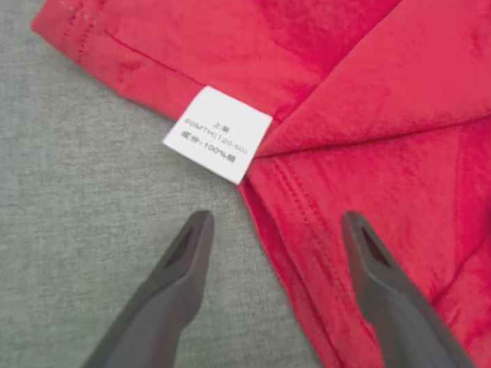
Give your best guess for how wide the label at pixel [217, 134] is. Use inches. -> I'd say 1.0in.
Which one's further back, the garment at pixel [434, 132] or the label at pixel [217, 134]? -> Probably the garment.
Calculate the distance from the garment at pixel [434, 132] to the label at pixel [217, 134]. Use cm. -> I get 8.6cm.
